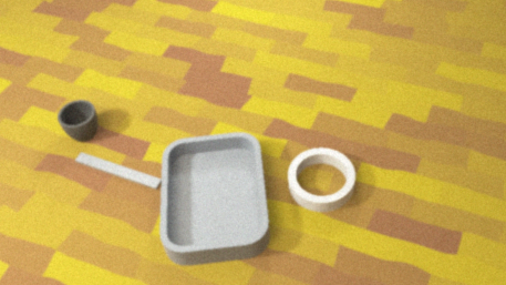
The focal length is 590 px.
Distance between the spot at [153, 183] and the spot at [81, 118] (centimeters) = 19
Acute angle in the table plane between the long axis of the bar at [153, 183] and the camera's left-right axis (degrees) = 24
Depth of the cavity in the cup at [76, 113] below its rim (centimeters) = 4
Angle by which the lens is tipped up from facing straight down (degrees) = 39
